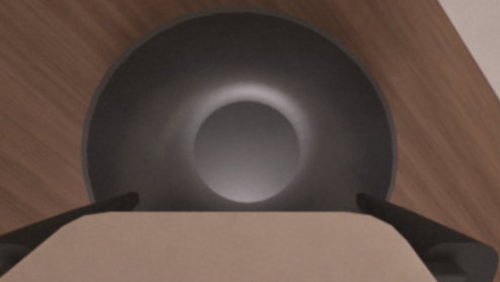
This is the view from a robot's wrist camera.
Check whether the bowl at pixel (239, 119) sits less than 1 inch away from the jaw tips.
nope
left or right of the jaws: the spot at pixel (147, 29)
The answer is left.
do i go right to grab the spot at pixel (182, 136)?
nope
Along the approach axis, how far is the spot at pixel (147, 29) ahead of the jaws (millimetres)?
Roughly 69 millimetres.
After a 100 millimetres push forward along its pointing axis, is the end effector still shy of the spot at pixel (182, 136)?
nope
